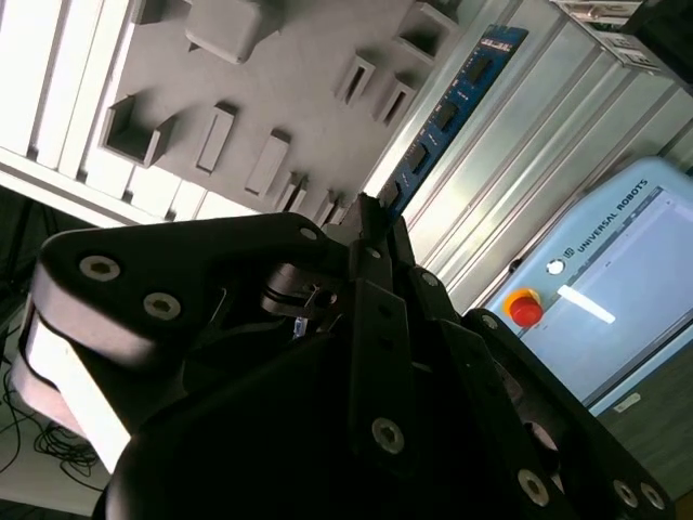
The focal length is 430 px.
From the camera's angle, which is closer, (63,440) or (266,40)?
(266,40)

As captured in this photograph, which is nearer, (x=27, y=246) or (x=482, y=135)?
(x=482, y=135)

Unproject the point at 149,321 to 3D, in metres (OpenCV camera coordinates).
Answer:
(-0.032, 0.010, 0.069)

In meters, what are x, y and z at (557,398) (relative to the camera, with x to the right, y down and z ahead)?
(0.051, 0.034, 0.103)

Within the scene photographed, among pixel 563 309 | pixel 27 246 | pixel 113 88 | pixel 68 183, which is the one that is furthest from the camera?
pixel 27 246

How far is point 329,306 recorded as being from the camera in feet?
0.370

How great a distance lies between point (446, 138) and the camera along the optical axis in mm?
144

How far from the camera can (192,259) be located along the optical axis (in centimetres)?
8.6

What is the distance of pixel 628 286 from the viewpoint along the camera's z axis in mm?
424

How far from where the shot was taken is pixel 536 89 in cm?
35.0

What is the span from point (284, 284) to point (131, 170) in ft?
1.055

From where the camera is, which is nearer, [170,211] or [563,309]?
[170,211]

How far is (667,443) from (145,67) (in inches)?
108.80

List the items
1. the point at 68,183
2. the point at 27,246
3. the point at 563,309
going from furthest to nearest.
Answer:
the point at 27,246 → the point at 563,309 → the point at 68,183

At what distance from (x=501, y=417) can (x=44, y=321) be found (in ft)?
0.277

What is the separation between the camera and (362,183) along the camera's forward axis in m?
0.381

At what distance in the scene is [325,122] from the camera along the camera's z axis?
350 millimetres

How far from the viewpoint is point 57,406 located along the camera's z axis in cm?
8.4

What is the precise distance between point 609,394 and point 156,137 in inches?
21.85

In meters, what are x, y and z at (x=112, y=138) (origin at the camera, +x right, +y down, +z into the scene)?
(-0.175, -0.089, 0.320)

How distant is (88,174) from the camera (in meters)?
0.371

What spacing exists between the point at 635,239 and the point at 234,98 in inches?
14.84

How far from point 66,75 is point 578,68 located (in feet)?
1.324
